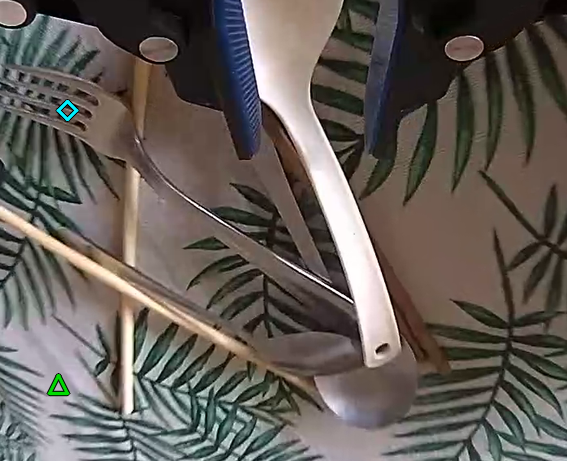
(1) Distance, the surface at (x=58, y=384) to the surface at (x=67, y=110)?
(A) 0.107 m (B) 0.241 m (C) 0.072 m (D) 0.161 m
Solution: D
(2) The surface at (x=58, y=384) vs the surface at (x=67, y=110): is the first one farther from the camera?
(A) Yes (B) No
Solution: A
